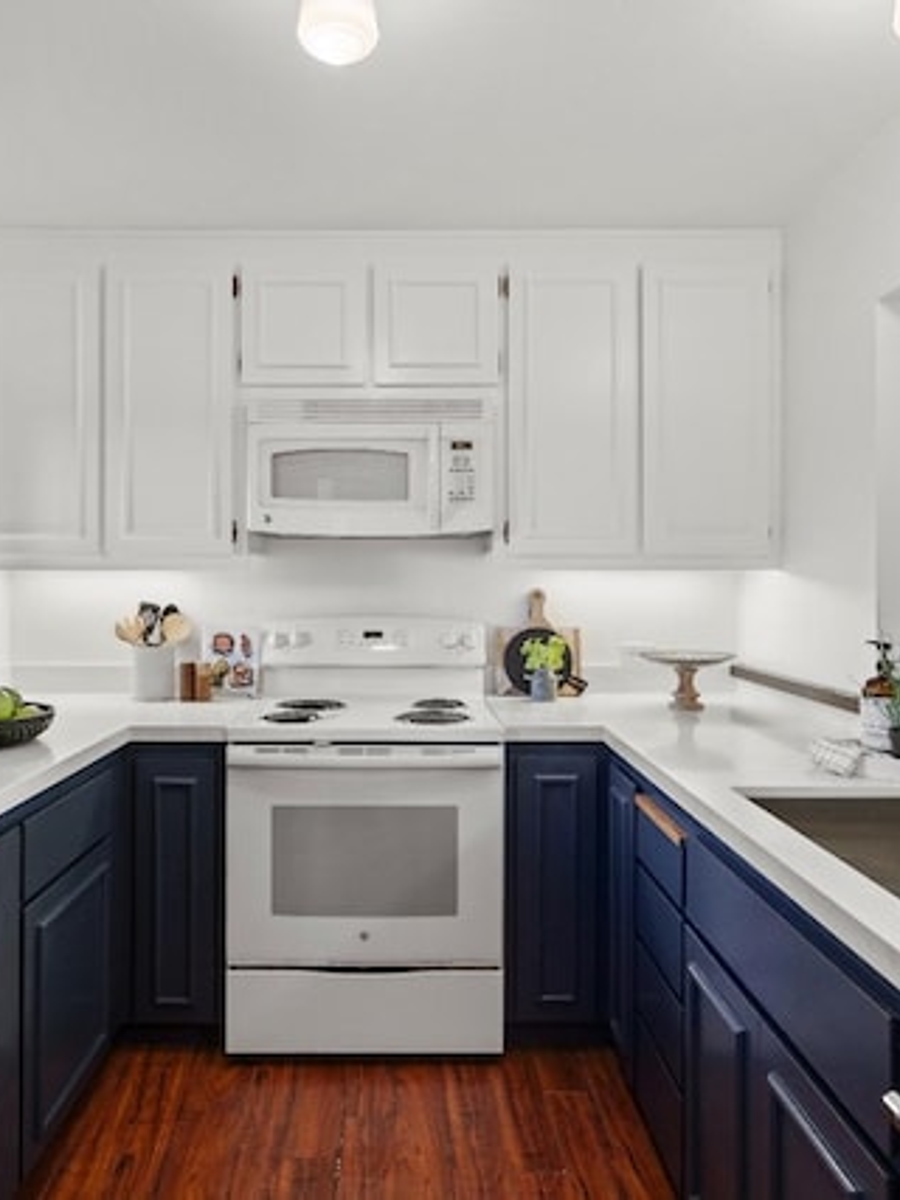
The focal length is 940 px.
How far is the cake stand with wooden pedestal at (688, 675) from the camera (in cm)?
285.0
